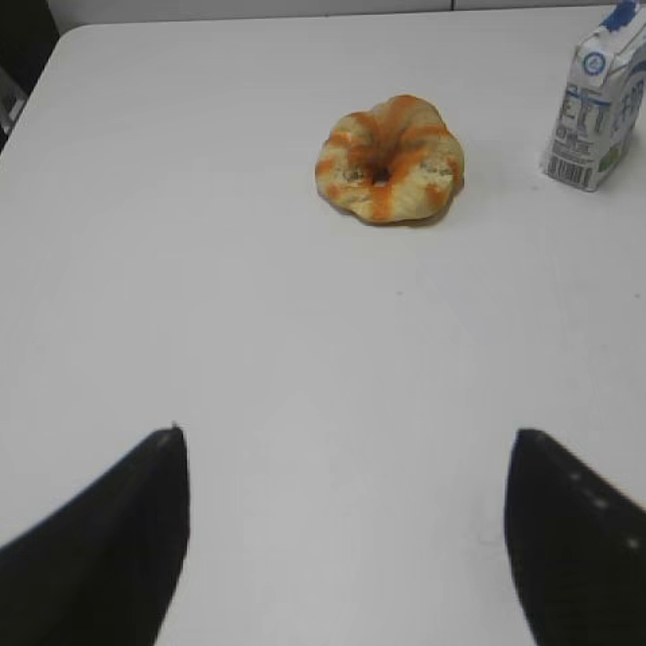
To aim the arm at the milk, jog it 172 millimetres right and 63 millimetres up.
Projected onto the approach axis, the distance from the fingertips to the milk comes to 344 millimetres.
